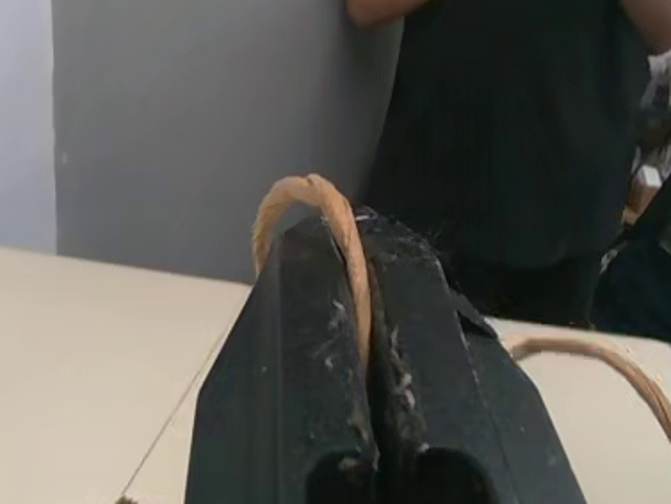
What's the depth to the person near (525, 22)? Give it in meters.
Approx. 0.872 m.
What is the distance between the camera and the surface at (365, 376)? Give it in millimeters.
Approx. 67 mm.
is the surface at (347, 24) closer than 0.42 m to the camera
No.
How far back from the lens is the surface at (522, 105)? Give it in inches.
Approx. 35.5 in.
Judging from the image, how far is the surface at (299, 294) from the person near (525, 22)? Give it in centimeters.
Approx. 88.6 cm.
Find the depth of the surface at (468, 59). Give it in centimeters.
Approx. 90.4 cm.
